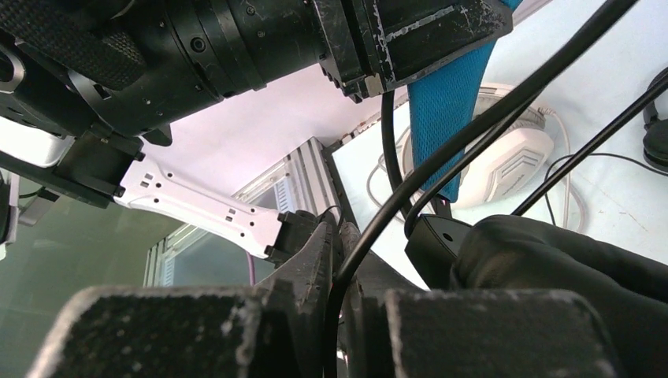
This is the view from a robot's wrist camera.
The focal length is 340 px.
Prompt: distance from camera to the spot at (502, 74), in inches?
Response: 22.1 in

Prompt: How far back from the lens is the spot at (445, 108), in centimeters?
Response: 17.5 cm

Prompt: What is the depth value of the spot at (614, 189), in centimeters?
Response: 39.6 cm

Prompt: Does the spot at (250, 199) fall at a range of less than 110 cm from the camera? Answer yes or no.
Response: yes

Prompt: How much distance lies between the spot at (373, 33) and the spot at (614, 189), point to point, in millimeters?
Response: 403 mm

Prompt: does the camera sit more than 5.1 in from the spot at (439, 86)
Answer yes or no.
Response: yes

